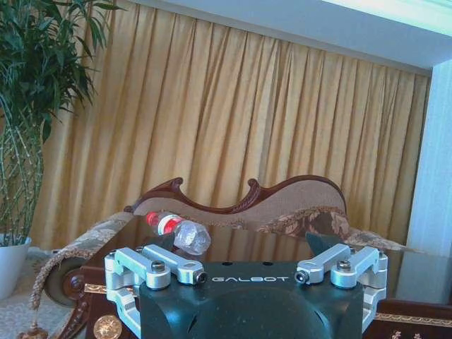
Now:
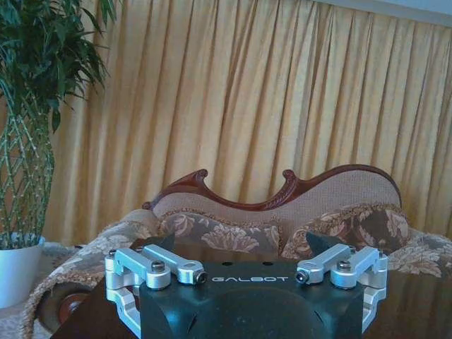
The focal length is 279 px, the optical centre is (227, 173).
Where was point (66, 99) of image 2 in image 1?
[56, 113]
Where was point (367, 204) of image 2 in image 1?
[316, 207]
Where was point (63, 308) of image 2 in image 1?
[67, 281]
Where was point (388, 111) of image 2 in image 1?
[338, 132]
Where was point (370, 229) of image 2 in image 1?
[318, 228]
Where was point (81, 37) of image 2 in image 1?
[75, 60]
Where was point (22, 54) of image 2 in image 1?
[23, 73]
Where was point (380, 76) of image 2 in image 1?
[331, 102]
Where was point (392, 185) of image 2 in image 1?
[338, 192]
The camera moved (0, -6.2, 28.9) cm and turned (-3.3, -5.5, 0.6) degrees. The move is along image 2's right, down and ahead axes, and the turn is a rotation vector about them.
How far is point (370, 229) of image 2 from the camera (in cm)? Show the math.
In image 1: (318, 228)
Lens distortion: small
With the camera's turn undone = (318, 228) rotated by (3.3, 5.5, -0.6) degrees = (348, 212)
Disparity in x = 348 - 370 = -22 px
Pixels from centre = 348 - 227 = 121 px
Depth = (focal length * move right - pixels from centre * move ahead) / disparity = (279 * 0 - 121 * 28.9) / (-22) = (0 - 3496.9) / (-22) = -3496.9 / (-22) = 159.0 cm
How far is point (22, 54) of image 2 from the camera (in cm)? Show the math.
In image 1: (23, 73)
Lens distortion: small
With the camera's turn undone = (23, 73) rotated by (3.3, 5.5, -0.6) degrees = (57, 63)
Disparity in x = 57 - 22 = 35 px
Pixels from centre = 57 - 227 = -170 px
Depth = (focal length * move right - pixels from centre * move ahead) / disparity = (279 * 0 - (-170) * 28.9) / 35 = (0 - (-4913)) / 35 = 4913 / 35 = 140.4 cm
